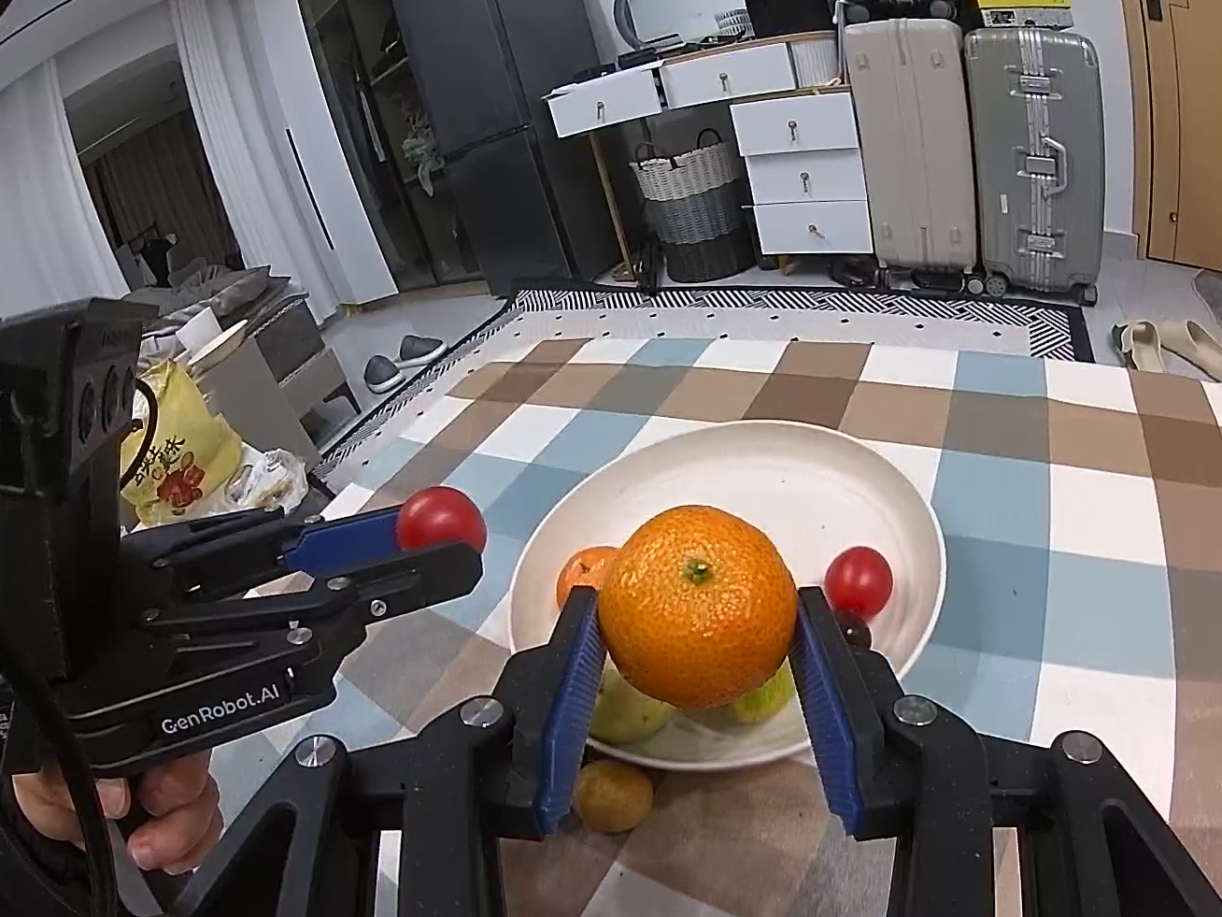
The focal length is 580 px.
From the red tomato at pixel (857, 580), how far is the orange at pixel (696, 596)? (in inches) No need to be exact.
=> 6
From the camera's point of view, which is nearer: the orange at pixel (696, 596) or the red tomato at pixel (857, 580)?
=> orange
